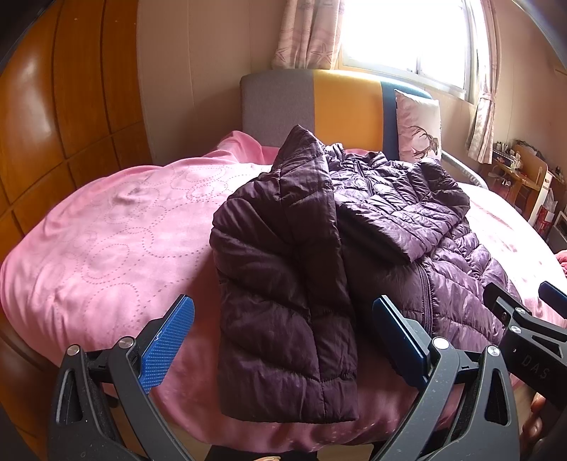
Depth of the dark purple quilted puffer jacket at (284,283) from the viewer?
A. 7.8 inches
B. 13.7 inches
A
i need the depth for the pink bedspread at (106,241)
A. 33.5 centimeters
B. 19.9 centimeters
A
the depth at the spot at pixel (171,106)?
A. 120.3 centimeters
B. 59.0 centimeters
A
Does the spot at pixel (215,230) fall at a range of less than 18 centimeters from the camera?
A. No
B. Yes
A
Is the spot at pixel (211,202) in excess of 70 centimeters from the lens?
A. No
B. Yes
A
